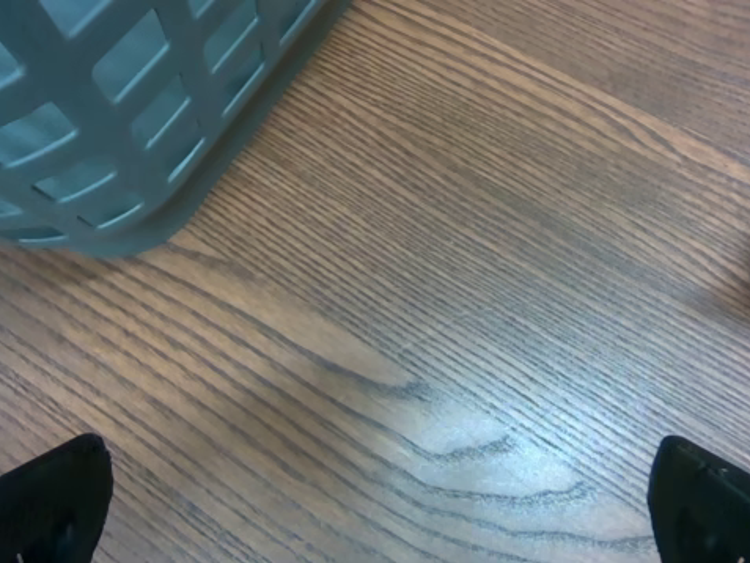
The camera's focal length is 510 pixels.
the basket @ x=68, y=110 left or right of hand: left
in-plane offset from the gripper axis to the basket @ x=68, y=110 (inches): left by 2.7 / up by 2.2
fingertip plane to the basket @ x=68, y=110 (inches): 2.0
